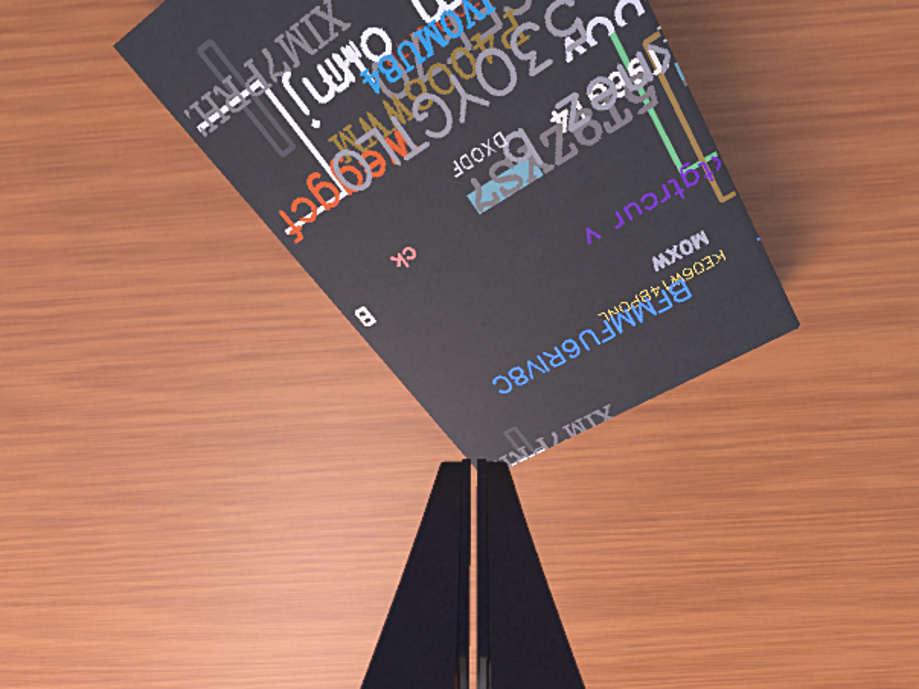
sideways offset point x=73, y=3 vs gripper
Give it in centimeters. From here, 13.1 centimeters left.
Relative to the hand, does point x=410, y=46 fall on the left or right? Left, no doubt.
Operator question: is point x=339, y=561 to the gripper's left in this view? yes
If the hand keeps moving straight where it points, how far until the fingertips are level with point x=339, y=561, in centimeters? Estimated 16.7 centimeters.
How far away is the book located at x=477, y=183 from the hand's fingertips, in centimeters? The gap is 14.2 centimeters.
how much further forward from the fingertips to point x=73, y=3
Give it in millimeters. About 170 millimeters along the axis.
